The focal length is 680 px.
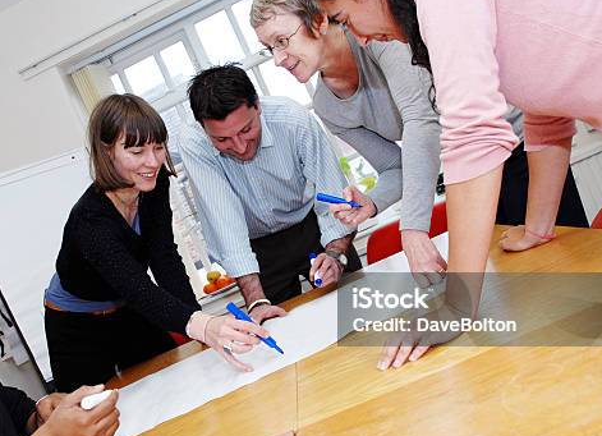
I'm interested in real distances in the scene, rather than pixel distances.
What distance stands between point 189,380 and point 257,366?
0.64 feet

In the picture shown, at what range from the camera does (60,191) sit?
369 centimetres

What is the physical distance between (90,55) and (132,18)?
0.40 m

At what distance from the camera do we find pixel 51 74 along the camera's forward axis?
13.2 feet

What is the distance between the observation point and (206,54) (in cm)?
433

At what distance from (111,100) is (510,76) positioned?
1181 mm

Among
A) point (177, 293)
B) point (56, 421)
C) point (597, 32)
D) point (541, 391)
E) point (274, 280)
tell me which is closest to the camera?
point (541, 391)

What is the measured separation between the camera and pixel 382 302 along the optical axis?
1.42 meters

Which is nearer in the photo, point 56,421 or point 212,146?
point 56,421

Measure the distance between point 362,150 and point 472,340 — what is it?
1.15 meters

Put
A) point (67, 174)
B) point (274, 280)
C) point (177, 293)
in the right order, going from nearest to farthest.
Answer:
point (177, 293) → point (274, 280) → point (67, 174)

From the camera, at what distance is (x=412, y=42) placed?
109cm

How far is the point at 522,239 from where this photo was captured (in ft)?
4.61

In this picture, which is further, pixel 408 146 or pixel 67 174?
pixel 67 174

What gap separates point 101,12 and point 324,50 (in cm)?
269

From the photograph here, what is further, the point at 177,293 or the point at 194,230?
the point at 194,230

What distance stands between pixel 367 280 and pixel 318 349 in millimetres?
451

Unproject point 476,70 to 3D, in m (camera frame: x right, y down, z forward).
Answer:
(0.23, -0.20, 0.92)

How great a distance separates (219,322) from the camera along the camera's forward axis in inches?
57.9

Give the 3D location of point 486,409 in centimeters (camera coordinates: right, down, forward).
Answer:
(19, 20, 72)

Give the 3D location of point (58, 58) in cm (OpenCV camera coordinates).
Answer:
(-145, -95, 398)

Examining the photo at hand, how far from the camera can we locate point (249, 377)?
1.29 meters

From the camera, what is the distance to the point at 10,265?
136 inches
